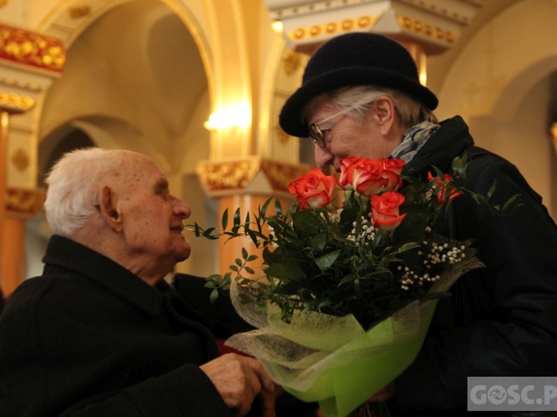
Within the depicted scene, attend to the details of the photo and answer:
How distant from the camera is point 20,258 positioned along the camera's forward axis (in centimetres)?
1392

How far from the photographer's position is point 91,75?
15.4 meters

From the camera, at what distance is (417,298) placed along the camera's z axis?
6.67 ft

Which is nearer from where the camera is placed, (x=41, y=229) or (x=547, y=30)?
(x=547, y=30)

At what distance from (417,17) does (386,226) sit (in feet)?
13.2

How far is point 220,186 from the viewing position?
36.9 feet

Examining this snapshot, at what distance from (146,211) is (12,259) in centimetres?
1134

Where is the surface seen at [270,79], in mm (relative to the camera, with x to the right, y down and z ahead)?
(-88, -1517, 11101)

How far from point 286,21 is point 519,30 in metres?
6.69

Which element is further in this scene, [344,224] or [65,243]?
[65,243]

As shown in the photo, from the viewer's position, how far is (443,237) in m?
2.10

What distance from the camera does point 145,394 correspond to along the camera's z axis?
2.45 m

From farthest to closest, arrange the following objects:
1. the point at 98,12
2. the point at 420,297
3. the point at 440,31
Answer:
the point at 98,12 > the point at 440,31 > the point at 420,297

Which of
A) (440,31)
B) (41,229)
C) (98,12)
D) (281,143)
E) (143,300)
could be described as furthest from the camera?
(41,229)

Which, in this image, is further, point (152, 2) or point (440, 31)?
point (152, 2)

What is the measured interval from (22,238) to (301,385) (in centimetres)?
1250

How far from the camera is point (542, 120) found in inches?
516

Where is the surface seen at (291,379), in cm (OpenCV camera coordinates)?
(3, 38, 211)

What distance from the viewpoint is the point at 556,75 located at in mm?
13242

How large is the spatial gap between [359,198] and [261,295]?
1.21ft

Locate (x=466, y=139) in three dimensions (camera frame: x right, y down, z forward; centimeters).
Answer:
(46, -17, 233)

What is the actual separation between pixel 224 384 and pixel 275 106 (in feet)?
28.6

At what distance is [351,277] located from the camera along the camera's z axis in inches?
77.4
